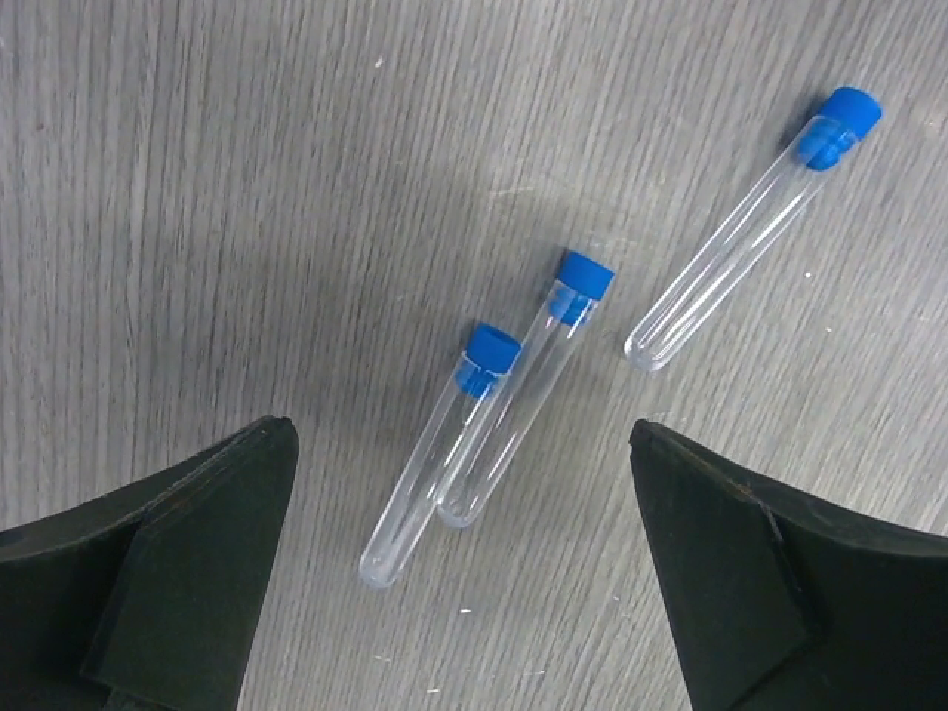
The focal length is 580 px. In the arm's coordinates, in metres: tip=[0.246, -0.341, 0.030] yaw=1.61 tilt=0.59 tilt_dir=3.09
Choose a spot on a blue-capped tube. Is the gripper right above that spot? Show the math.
Blue-capped tube: pixel (850, 111)
Spot straight below the gripper: (459, 411)
Error right in the image ≈ 0.092 m
Error up in the image ≈ 0.077 m
Image right, in the arm's axes = (cos(yaw), sin(yaw)) = (cos(1.61), sin(1.61)) = (-0.039, 0.999)
Image up, in the arm's axes = (-sin(yaw), cos(yaw)) = (-0.999, -0.039)
Move = error right × image right + error up × image up = 0.092 × (-0.039, 0.999) + 0.077 × (-0.999, -0.039) = (-0.081, 0.089) m
New position = tip + move = (0.246, -0.341) + (-0.081, 0.089) = (0.165, -0.252) m
Distance to move = √((-0.081)² + 0.089²) = 0.120 m
Lined up (within 0.02 m)? 0.120 ≥ 0.02, so no
